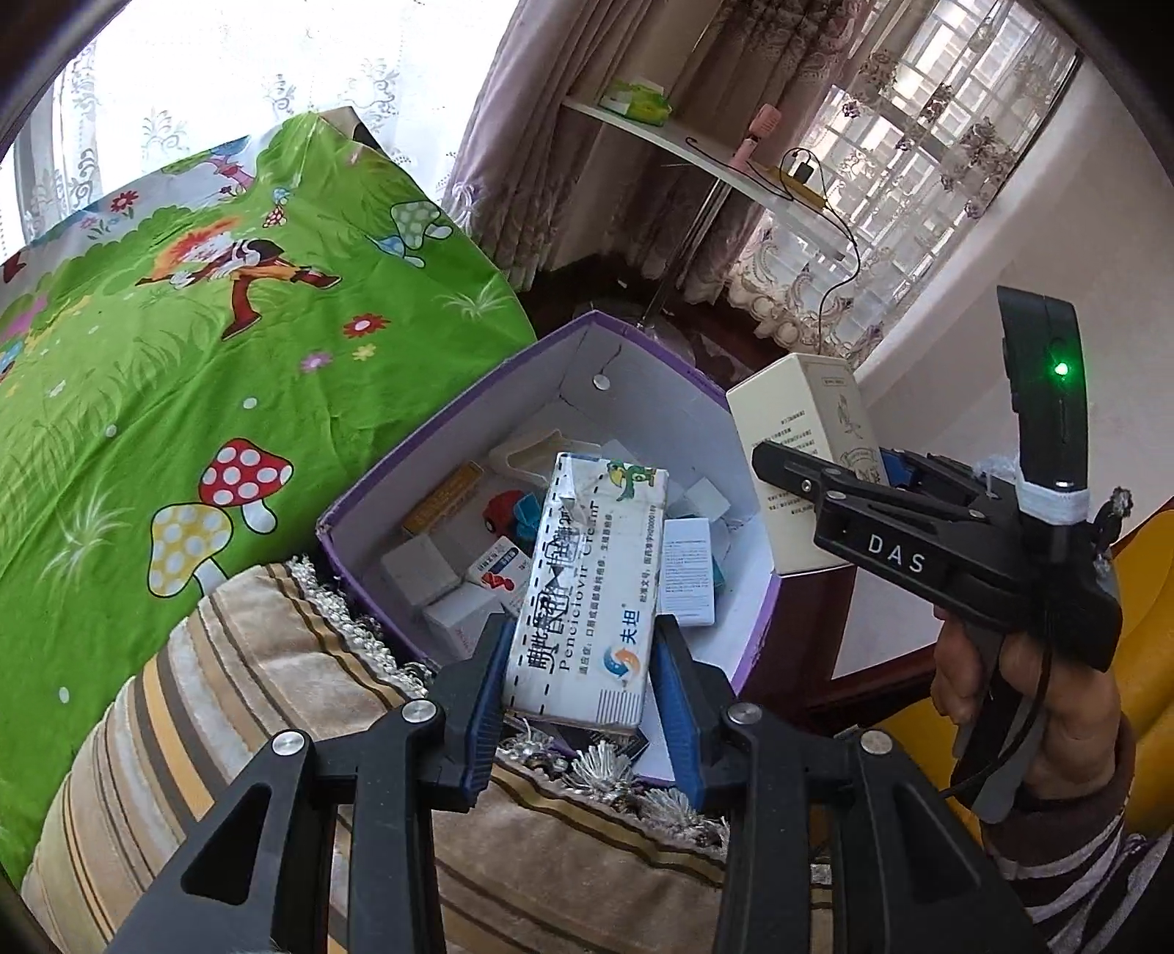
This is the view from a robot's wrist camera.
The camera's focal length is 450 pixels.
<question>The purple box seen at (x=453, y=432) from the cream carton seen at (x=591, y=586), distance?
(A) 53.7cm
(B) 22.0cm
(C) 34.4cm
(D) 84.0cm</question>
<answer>B</answer>
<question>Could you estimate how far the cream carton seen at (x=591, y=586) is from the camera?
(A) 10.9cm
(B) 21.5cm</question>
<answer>A</answer>
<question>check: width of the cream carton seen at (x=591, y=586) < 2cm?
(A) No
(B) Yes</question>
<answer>A</answer>
